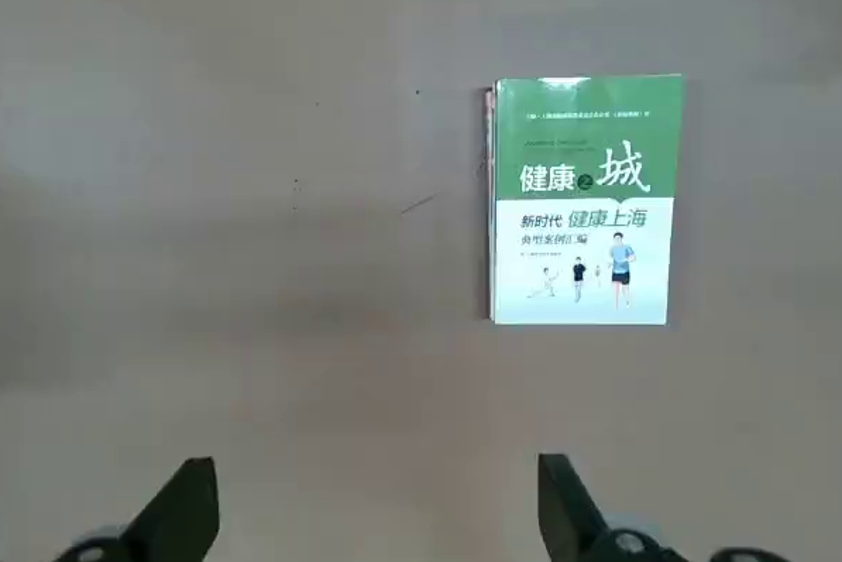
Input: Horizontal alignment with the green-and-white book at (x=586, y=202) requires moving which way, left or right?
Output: Right.
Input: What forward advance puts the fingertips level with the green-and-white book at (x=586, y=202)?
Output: Approximately 384 millimeters.
